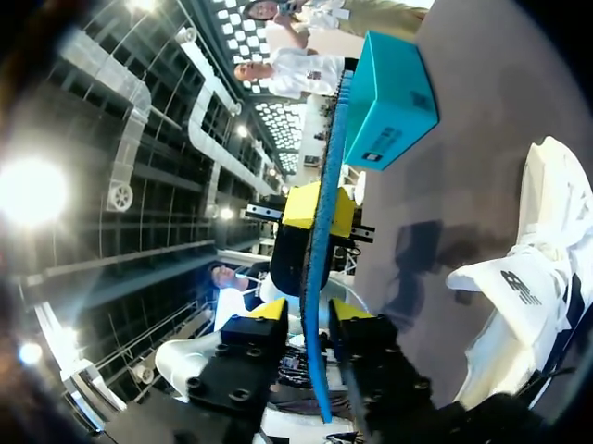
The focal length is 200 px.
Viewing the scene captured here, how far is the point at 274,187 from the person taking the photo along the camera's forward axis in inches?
326.23

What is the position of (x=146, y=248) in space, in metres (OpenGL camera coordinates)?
(-4.150, -0.535, -3.681)

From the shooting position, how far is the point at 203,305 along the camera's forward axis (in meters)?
5.956

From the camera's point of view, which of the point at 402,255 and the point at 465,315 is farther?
the point at 402,255

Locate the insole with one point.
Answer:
(319,268)

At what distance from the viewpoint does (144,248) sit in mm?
3580

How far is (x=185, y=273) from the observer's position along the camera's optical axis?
16.484 feet

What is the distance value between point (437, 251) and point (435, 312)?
11.1cm

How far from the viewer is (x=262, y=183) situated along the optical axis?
27.093ft

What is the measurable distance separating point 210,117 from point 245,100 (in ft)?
6.988

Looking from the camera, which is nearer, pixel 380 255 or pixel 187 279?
pixel 380 255

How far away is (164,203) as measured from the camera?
415.3 centimetres

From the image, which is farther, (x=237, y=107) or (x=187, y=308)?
(x=237, y=107)

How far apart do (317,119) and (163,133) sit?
218.44 inches

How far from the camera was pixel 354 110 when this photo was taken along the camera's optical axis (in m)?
0.638

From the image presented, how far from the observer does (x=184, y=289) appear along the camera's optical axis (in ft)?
16.551

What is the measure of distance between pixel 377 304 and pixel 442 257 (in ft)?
1.064

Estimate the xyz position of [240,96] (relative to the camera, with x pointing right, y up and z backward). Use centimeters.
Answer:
(-263.3, 500.3, -588.6)
